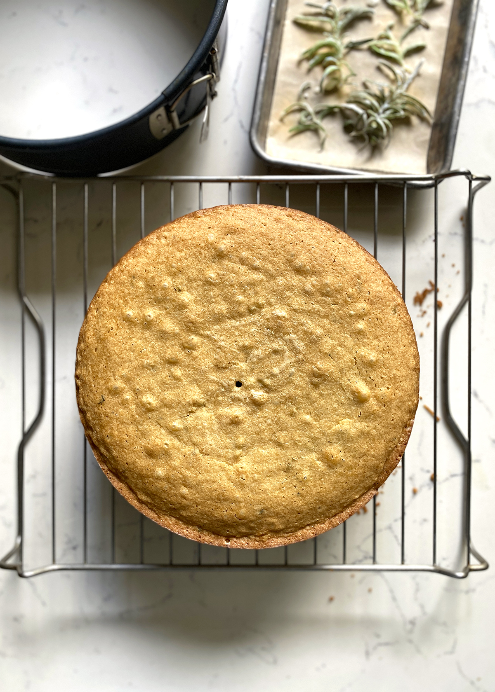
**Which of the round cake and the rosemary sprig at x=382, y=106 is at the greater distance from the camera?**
The rosemary sprig

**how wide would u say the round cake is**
21.8 centimetres

